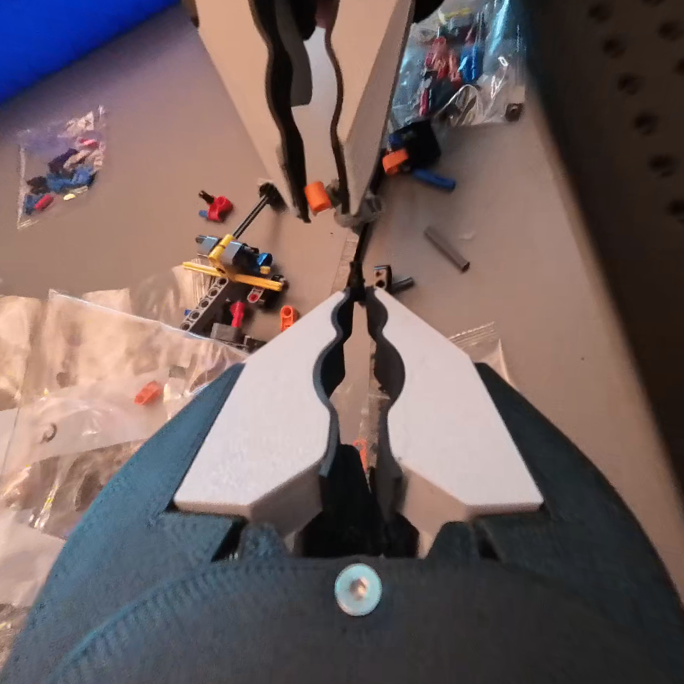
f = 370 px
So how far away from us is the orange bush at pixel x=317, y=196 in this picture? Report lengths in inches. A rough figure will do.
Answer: Approximately 5 in.
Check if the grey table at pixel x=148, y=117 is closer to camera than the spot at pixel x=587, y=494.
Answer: no
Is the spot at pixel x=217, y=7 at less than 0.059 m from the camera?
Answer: no
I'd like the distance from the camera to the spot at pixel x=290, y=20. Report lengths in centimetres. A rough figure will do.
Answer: I'd estimate 14 cm.
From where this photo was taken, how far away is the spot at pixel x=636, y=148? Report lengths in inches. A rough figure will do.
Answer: The depth is 6 in.
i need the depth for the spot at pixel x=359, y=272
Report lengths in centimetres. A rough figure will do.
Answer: I'd estimate 18 cm.
